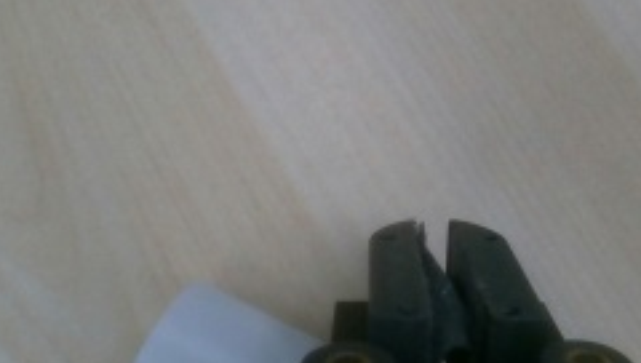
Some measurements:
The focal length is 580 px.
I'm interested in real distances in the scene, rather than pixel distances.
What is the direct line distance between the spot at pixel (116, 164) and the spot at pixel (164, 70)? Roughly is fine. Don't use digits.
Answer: two centimetres
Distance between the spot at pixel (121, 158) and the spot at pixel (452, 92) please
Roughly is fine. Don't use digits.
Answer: seven centimetres
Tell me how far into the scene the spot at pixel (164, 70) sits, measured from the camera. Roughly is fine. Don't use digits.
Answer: twelve centimetres
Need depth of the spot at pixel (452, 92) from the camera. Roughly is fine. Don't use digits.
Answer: twelve centimetres
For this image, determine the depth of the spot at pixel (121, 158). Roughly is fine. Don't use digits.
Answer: twelve centimetres
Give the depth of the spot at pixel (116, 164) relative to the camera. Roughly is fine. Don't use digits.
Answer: eleven centimetres
